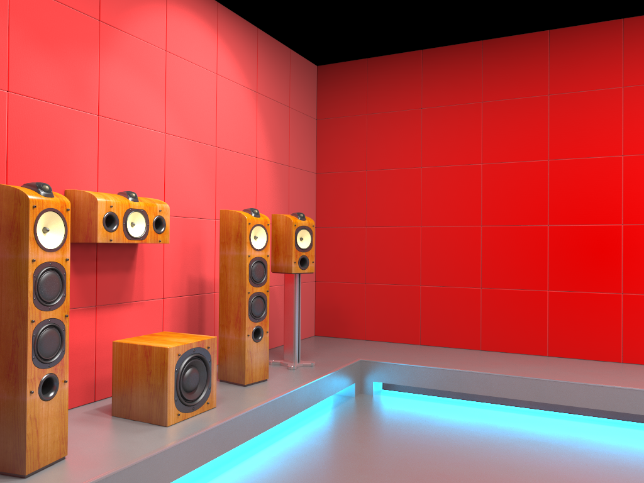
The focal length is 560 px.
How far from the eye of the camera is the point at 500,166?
14.5 feet

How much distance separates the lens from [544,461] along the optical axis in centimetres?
281

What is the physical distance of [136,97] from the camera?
10.4 ft

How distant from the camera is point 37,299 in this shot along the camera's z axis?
1.99m

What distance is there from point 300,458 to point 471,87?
10.5 feet

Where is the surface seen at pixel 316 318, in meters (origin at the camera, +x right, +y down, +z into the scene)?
(-0.06, 0.71, 5.14)

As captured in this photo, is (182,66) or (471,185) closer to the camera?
(182,66)

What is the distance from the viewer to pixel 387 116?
15.9 ft

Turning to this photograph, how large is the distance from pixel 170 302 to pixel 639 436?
2.86m

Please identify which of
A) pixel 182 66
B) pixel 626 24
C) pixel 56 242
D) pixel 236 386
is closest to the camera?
pixel 56 242

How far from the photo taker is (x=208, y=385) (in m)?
2.77

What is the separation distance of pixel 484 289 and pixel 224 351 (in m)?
2.21

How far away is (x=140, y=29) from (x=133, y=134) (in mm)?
608

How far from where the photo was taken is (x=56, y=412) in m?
2.08

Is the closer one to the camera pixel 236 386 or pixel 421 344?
pixel 236 386

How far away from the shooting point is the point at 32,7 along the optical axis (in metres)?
2.59

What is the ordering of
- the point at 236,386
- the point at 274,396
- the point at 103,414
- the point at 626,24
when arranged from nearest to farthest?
1. the point at 103,414
2. the point at 274,396
3. the point at 236,386
4. the point at 626,24

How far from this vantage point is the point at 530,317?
14.1 feet

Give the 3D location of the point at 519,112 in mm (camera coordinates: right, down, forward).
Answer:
(1547, -1011, 4363)

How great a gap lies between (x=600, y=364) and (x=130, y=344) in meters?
3.21

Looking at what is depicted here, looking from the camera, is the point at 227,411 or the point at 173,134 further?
the point at 173,134

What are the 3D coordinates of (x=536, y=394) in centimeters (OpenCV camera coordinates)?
(136, 97, 354)

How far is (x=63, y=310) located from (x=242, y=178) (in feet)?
7.05
